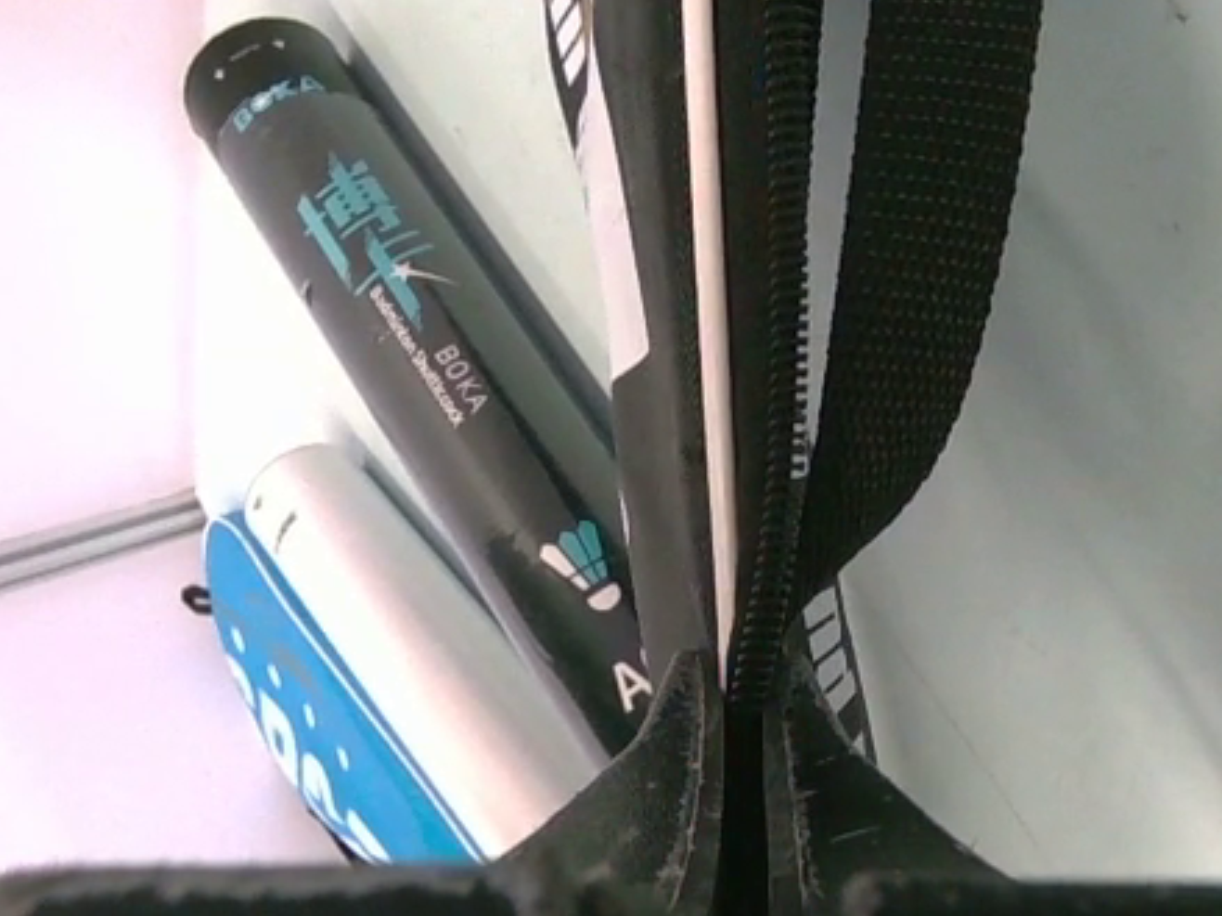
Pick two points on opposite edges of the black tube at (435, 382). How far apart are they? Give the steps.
Real span ≈ 5.9 cm
Opposite edges: (378, 417), (518, 332)
Span in the image = √((518 - 378)² + (417 - 332)²) = 164 px
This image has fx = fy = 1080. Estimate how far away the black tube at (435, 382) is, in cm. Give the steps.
Distance from the camera = focal length · real span / span in the image = 1080 · 5.9 / 164 = 38.9 cm
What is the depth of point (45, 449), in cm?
81.6
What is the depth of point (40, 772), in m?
0.847
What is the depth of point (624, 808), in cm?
8.9
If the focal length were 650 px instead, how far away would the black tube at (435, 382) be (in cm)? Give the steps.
Distance from the camera = focal length · real span / span in the image = 650 · 5.9 / 164 = 23.4 cm
